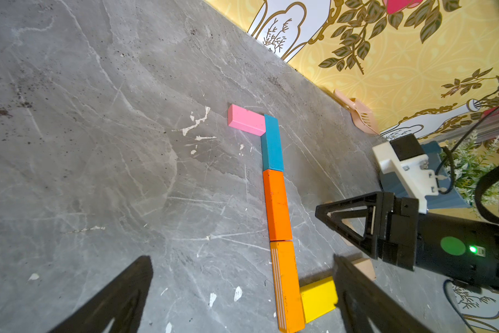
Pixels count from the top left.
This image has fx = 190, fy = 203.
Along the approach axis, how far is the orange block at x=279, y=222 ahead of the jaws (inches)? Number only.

4.8

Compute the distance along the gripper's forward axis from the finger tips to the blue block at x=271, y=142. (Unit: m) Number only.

0.208

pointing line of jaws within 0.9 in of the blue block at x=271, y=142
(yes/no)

No.

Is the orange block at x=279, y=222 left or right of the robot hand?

right

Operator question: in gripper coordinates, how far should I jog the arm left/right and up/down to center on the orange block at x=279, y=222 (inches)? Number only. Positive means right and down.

2.1, 3.5

